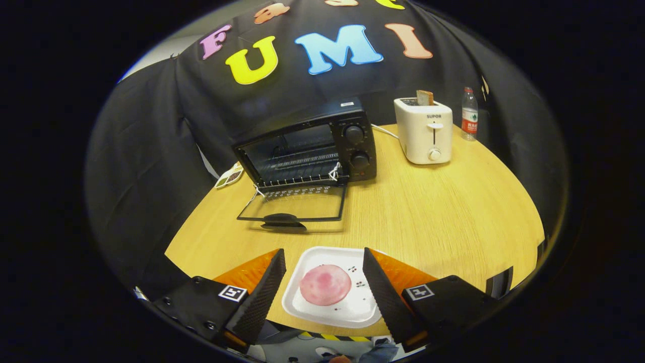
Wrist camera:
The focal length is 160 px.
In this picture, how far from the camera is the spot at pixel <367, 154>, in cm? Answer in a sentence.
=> In this image, the depth of the spot at pixel <367, 154> is roughly 33.0 centimeters.
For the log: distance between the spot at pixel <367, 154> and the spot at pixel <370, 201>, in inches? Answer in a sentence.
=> The straight-line distance between the spot at pixel <367, 154> and the spot at pixel <370, 201> is 4.6 inches.
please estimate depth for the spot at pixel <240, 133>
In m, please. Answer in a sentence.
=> In this image, the depth of the spot at pixel <240, 133> is roughly 0.833 meters.
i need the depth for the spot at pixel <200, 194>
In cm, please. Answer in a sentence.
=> The range from the camera to the spot at pixel <200, 194> is 83.0 centimeters.
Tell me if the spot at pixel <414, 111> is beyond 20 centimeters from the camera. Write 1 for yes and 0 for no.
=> 1
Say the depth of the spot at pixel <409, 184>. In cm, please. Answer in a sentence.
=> From the lens, the spot at pixel <409, 184> is about 34.8 centimeters away.
